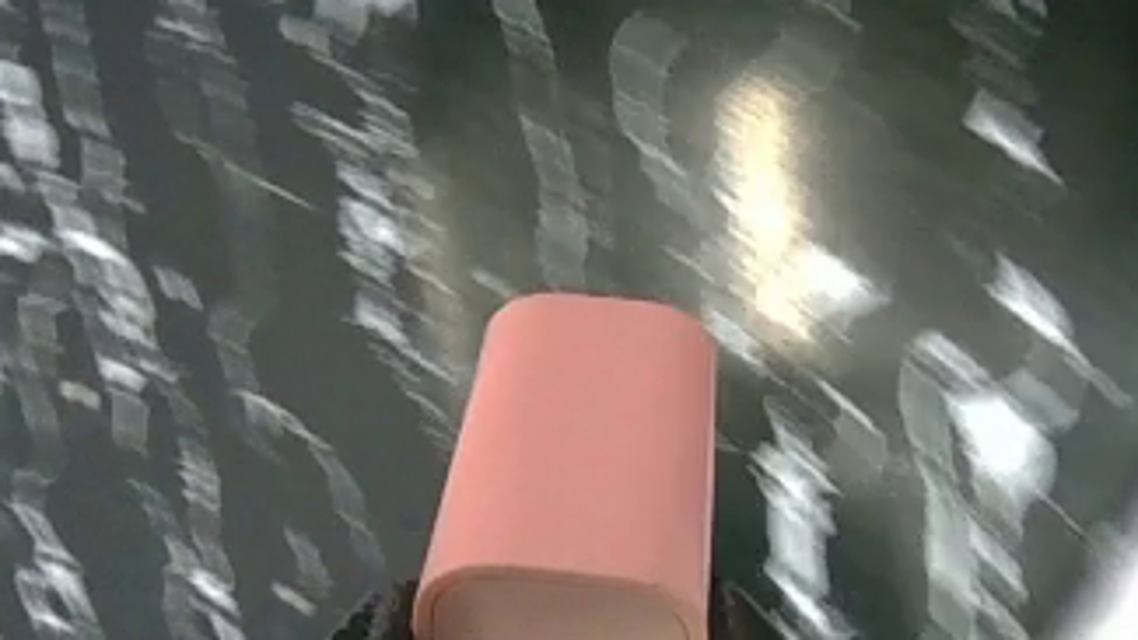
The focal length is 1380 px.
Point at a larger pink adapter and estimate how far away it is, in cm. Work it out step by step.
Pixel: (565, 582)
Endpoints: (427, 561), (707, 574)
Span in pixels = √((707 - 427)² + (574 - 561)²) = 280 px
True span ≈ 2.6 cm
Distance = focal length · true span / span in pixels = 1380 · 2.6 / 280 = 12.8 cm
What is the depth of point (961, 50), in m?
0.261
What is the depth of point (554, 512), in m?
0.126
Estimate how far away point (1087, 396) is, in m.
0.272
